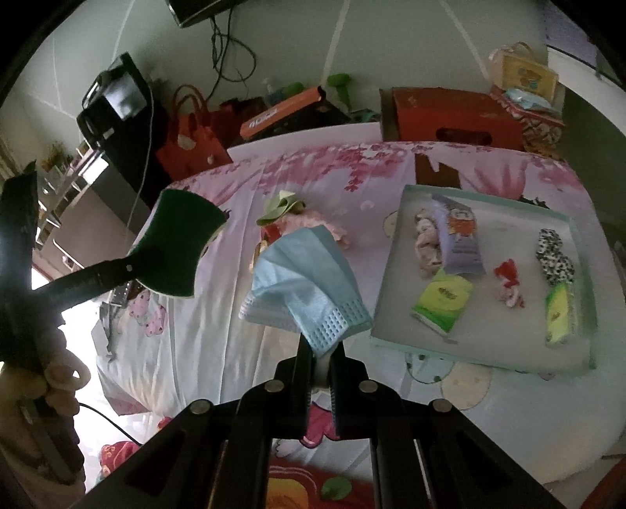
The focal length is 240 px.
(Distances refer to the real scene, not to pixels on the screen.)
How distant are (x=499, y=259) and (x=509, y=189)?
16.3 cm

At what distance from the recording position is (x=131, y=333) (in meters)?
0.354

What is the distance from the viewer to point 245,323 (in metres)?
0.300

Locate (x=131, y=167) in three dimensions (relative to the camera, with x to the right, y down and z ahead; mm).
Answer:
(-607, -355, 551)

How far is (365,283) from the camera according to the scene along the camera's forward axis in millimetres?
287

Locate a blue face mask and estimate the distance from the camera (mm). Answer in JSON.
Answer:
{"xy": [303, 285], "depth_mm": 109}

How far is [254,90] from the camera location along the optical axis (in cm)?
62.5

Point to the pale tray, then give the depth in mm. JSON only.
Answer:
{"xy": [488, 358], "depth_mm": 195}

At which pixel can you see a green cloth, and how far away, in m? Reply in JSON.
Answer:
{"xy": [283, 204], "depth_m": 0.315}

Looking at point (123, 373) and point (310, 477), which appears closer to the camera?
point (310, 477)

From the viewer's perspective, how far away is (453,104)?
0.420m

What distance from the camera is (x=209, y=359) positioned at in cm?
28.6

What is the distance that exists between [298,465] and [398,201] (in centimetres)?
37.4

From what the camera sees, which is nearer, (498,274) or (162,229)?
(162,229)

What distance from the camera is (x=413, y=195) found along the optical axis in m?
0.321

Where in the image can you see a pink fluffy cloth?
(313, 223)

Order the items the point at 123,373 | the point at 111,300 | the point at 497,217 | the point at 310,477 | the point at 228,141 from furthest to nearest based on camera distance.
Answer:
the point at 228,141, the point at 111,300, the point at 123,373, the point at 497,217, the point at 310,477

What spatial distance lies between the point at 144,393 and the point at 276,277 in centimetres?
37.1

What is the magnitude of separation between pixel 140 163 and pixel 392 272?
82.1 centimetres

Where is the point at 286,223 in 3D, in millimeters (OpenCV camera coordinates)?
(-41, -69, 307)

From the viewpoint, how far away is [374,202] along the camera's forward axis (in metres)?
0.354
